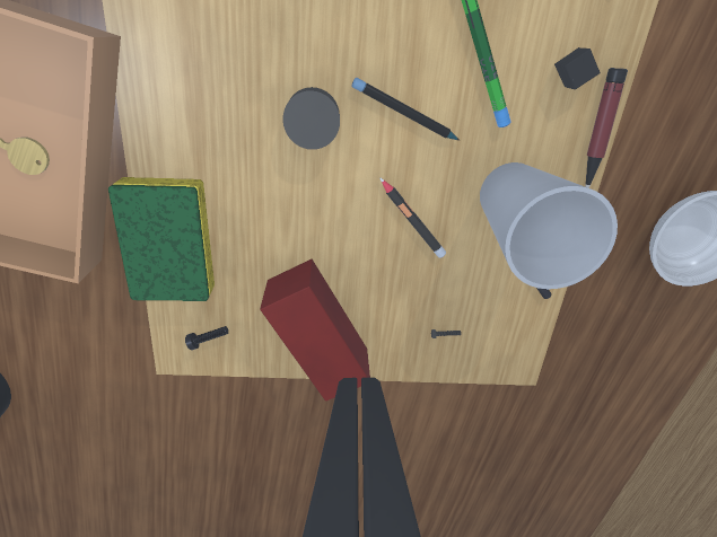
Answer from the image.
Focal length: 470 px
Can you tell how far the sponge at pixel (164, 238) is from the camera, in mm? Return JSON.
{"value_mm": 366}
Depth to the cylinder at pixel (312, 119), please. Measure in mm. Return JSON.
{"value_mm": 334}
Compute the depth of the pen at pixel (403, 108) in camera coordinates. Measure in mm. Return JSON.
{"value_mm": 349}
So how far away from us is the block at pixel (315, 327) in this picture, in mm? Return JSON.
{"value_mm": 382}
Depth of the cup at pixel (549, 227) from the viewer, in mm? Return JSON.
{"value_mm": 365}
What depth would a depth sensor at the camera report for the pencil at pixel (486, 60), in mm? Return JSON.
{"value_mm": 334}
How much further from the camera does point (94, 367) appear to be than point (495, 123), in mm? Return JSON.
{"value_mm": 87}
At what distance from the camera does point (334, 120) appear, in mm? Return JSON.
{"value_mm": 336}
